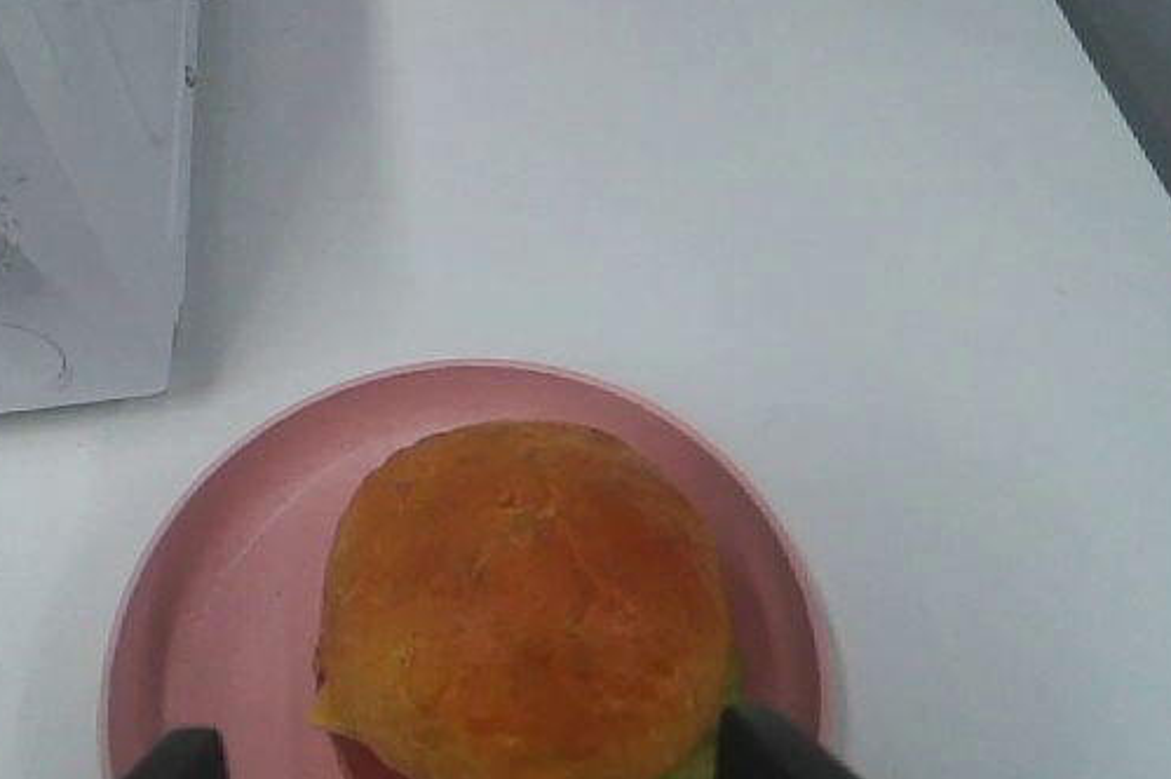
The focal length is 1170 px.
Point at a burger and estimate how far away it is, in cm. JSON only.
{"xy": [529, 681], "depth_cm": 26.0}
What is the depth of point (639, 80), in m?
0.506
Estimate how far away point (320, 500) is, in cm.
39.3
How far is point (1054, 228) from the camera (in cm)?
44.4
